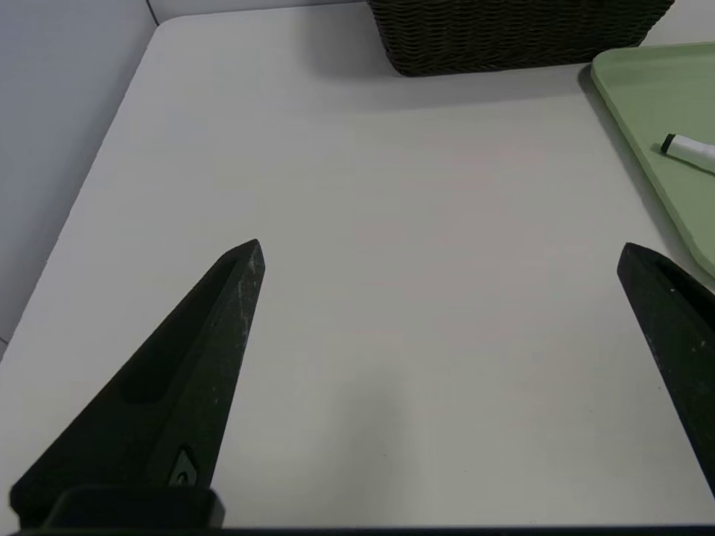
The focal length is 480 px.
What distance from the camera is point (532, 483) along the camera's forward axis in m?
0.223

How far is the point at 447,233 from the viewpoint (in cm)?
32.3

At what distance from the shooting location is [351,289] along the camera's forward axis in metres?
0.305

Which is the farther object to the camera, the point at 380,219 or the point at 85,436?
the point at 380,219

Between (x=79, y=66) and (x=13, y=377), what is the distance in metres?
0.266

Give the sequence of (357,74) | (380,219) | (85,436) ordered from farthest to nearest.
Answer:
(357,74) > (380,219) > (85,436)

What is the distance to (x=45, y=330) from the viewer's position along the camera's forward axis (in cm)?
31.5

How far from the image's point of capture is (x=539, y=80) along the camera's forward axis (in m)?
0.419

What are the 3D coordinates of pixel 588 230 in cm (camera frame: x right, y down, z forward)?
(15.6, -2.6, 31.1)

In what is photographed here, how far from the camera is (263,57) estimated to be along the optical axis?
486 millimetres

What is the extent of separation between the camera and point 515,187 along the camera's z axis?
1.123 ft

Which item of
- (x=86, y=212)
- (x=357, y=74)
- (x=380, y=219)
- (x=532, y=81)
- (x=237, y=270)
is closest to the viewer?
(x=237, y=270)

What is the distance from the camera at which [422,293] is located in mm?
296

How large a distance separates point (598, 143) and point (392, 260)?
197 mm

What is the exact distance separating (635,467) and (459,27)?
34.2 cm

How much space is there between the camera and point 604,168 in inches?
13.56

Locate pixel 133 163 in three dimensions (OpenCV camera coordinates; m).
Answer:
(-0.180, -0.085, 0.406)

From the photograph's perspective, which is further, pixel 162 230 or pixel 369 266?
pixel 162 230

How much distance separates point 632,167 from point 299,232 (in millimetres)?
252

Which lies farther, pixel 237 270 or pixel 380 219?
pixel 380 219

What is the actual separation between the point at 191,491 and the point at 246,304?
0.055 meters

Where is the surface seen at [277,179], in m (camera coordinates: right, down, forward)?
(-0.060, -0.068, 0.375)

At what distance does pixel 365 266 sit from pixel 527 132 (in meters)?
0.183
